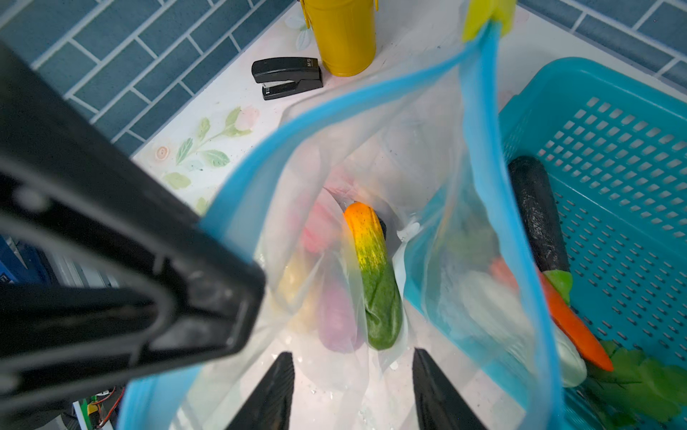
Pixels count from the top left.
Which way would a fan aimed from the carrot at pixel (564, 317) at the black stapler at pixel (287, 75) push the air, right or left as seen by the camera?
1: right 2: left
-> 2
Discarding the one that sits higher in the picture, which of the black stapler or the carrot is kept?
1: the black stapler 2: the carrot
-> 2
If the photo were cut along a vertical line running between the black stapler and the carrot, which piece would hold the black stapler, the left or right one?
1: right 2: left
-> 2
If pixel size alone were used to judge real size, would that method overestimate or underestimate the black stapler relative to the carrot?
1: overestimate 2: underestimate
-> 2
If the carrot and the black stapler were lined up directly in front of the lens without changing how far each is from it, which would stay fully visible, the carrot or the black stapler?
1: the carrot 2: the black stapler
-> 1
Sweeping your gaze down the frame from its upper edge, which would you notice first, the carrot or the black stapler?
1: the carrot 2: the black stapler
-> 2
